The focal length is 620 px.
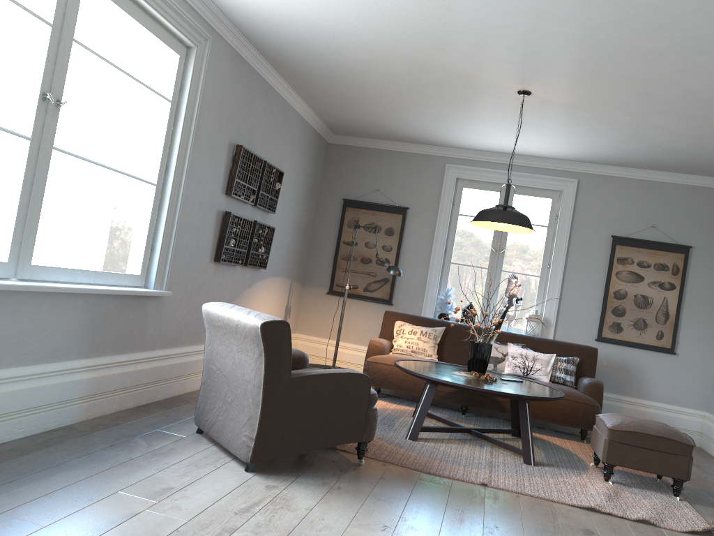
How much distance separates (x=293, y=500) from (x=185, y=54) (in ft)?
9.74

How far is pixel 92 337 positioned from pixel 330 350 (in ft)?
12.5

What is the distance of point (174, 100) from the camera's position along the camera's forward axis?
13.5ft

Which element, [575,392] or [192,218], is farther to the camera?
[575,392]

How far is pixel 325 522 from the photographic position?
267 cm

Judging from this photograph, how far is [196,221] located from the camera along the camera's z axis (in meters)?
4.56

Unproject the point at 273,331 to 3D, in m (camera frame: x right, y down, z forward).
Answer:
(-0.42, 0.34, 3.14)

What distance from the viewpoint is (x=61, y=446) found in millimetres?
3065

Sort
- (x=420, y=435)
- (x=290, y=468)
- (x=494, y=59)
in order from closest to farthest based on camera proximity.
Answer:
(x=290, y=468) → (x=494, y=59) → (x=420, y=435)

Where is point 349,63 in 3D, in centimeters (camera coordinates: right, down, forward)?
(-6, -157, 485)

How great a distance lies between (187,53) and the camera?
418cm

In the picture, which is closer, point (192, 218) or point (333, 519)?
point (333, 519)

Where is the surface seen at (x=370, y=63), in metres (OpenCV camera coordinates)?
(0.11, -1.55, 4.78)

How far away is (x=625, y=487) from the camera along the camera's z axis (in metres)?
4.06

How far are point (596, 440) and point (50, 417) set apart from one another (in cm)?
351

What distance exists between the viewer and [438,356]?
6260 millimetres

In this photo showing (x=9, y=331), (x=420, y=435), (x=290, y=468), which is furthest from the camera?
(x=420, y=435)

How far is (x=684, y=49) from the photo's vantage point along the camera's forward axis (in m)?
3.68

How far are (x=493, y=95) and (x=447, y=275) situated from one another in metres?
2.48

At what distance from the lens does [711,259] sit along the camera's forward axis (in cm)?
639

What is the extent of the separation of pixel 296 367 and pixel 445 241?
3.45m

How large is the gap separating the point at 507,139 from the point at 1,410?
503 cm

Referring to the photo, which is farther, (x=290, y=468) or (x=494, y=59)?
(x=494, y=59)
